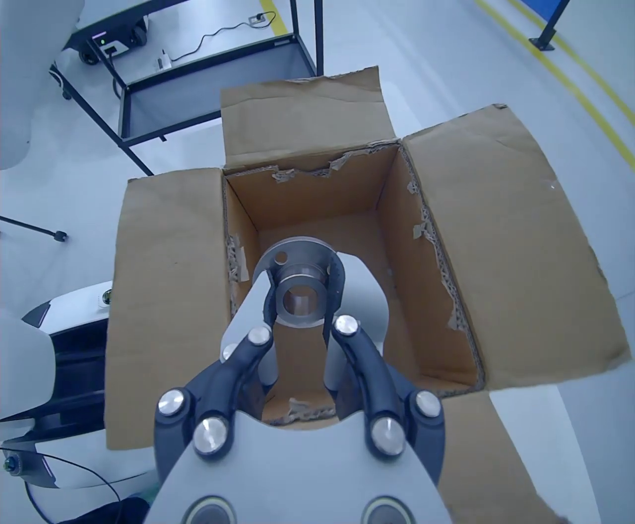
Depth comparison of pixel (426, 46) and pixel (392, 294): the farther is pixel (426, 46).
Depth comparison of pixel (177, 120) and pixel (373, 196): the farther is pixel (177, 120).
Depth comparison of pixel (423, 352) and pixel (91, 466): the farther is pixel (91, 466).
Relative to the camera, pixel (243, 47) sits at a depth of 1031 millimetres.
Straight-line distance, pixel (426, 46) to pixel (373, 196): 1782 millimetres.
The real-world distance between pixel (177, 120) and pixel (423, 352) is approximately 1126 millimetres.
